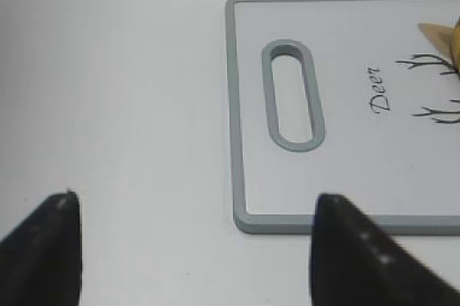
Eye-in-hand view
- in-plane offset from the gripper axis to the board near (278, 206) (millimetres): 58 right, 141 down
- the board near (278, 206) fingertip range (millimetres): 279
